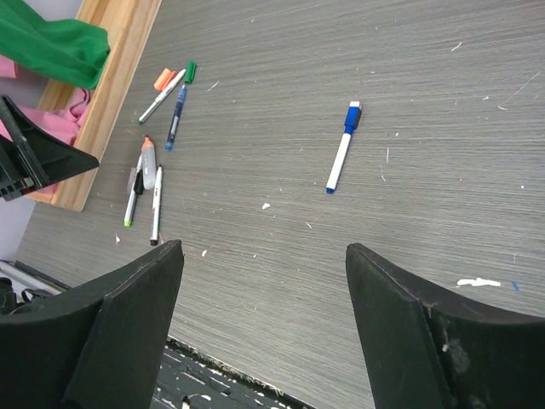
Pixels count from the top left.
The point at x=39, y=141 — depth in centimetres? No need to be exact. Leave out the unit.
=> 37
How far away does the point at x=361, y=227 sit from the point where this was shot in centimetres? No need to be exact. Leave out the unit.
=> 35
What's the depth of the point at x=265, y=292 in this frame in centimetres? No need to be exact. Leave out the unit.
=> 38
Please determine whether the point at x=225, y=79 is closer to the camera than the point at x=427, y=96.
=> no
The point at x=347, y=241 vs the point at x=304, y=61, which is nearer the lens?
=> point at x=347, y=241
